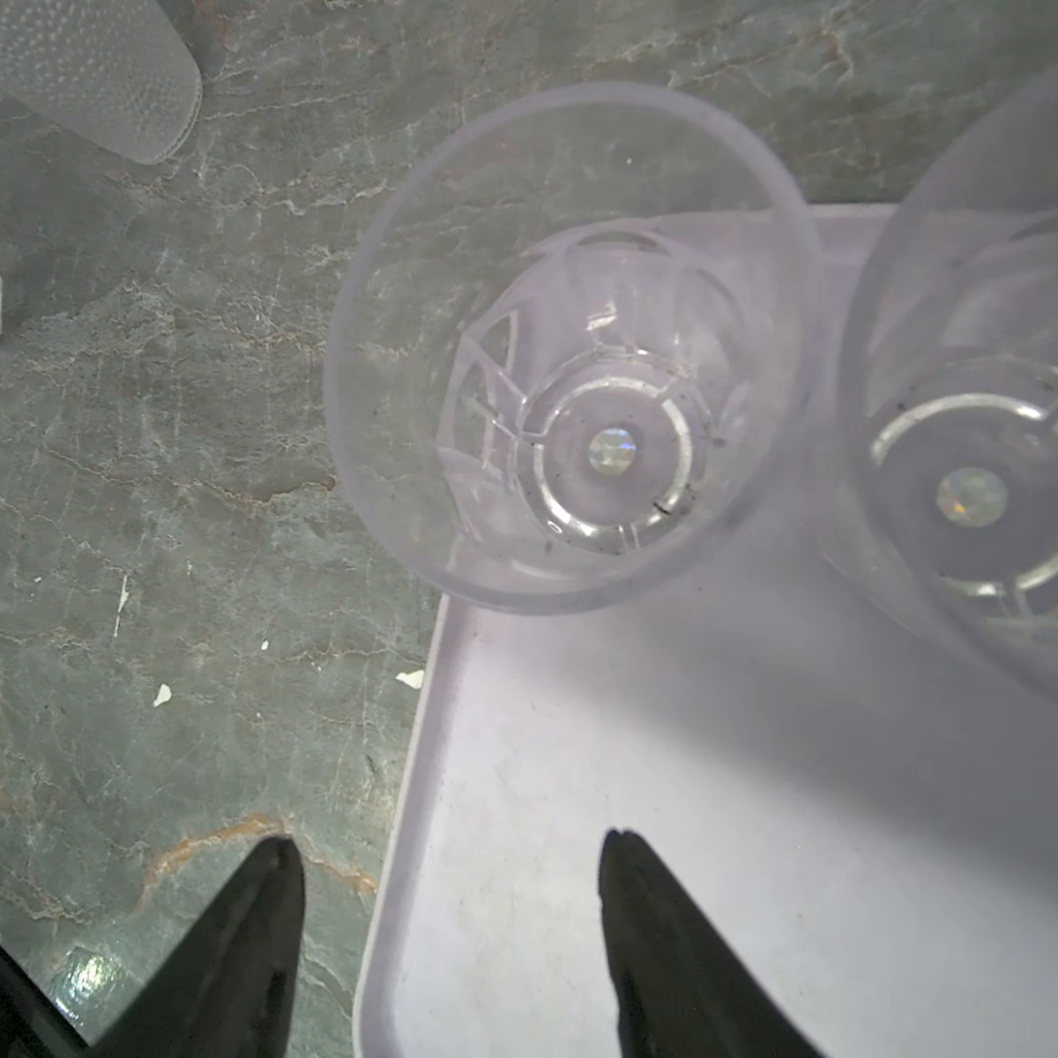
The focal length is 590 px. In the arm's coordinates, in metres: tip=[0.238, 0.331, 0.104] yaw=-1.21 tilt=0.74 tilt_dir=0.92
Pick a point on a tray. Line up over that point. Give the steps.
Tray: at (974, 875)
Spot straight below the gripper: (577, 745)
Offset right in the image ~ 0.092 m
Offset up in the image ~ -0.020 m
Image right, in the arm's axes = (cos(yaw), sin(yaw)) = (cos(-1.21), sin(-1.21)) = (0.353, -0.936)
Image up, in the arm's axes = (-sin(yaw), cos(yaw)) = (0.936, 0.353)
Move = offset right * image right + offset up * image up = 0.092 * (0.353, -0.936) + (-0.020) * (0.936, 0.353) = (0.014, -0.093) m
New position = tip + move = (0.238, 0.331) + (0.014, -0.093) = (0.252, 0.238) m
Length of the move = sqrt(0.014**2 + (-0.093)**2) = 0.094 m
Already lined up (within 0.02 m)? 0.094 >= 0.02, so no
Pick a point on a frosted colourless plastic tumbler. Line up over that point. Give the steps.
Frosted colourless plastic tumbler: at (569, 358)
Spot straight below the gripper: (577, 745)
Offset right in the image ~ 0.002 m
Offset up in the image ~ 0.113 m
Image right, in the arm's axes = (cos(yaw), sin(yaw)) = (cos(-1.21), sin(-1.21)) = (0.353, -0.936)
Image up, in the arm's axes = (-sin(yaw), cos(yaw)) = (0.936, 0.353)
Move = offset right * image right + offset up * image up = 0.002 * (0.353, -0.936) + 0.113 * (0.936, 0.353) = (0.106, 0.038) m
New position = tip + move = (0.238, 0.331) + (0.106, 0.038) = (0.344, 0.369) m
Length of the move = sqrt(0.106**2 + 0.038**2) = 0.113 m
Already lined up (within 0.02 m)? 0.113 >= 0.02, so no
